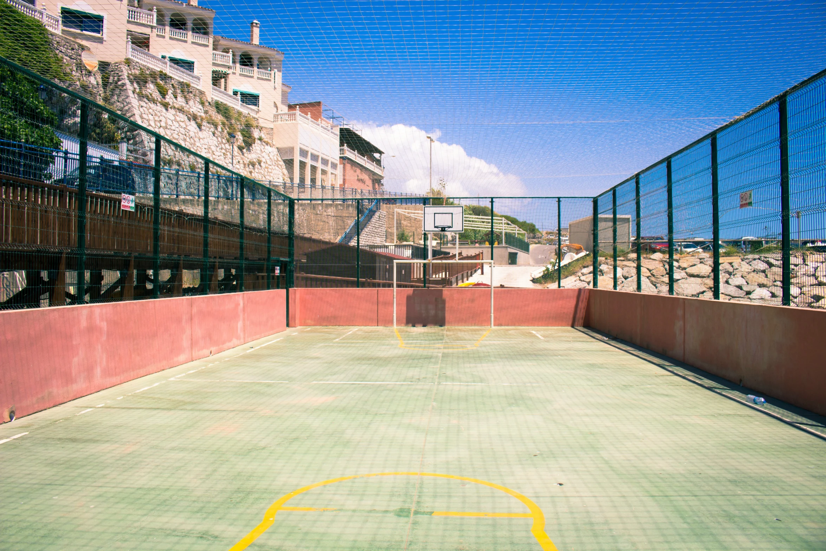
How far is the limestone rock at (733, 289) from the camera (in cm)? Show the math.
Edges: (720, 287), (745, 295)
Real size ≈ 40.4 cm
Size in pixels = √((745 − 720)² + (295 − 287)²) = 26 px
Focal length ≈ 510 px
Distance = focal length × real size / size in pixels = 510 × 40.4 / 26 = 792.5 cm
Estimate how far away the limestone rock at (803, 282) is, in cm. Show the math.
Edges: (792, 283), (816, 279)
Real size ≈ 28.8 cm
Size in pixels = √((816 − 792)² + (283 − 279)²) = 24 px
Distance = focal length × real size / size in pixels = 510 × 28.8 / 24 = 612.0 cm
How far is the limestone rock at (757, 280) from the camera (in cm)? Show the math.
Edges: (745, 276), (772, 280)
Real size ≈ 37.7 cm
Size in pixels = √((772 − 745)² + (280 − 276)²) = 27 px
Distance = focal length × real size / size in pixels = 510 × 37.7 / 27 = 712.1 cm
